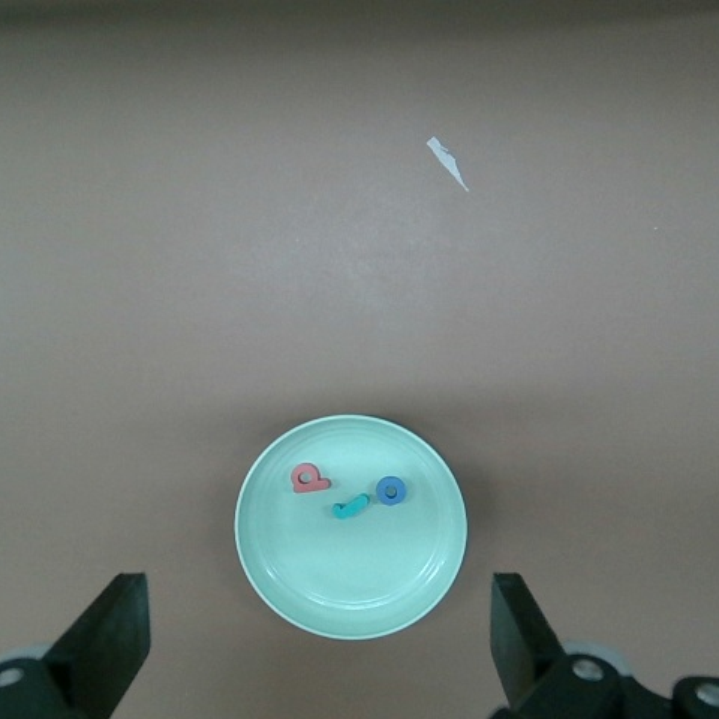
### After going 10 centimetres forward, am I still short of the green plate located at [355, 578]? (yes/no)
Yes.

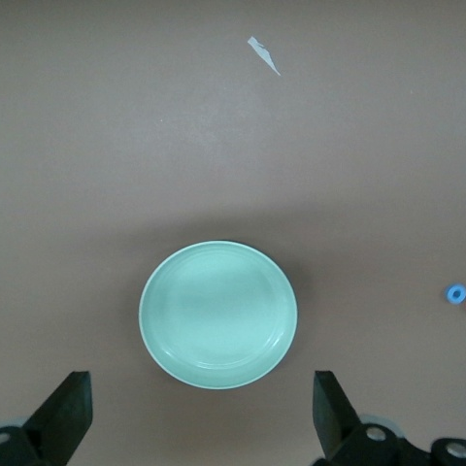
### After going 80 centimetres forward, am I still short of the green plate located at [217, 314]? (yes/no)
No.

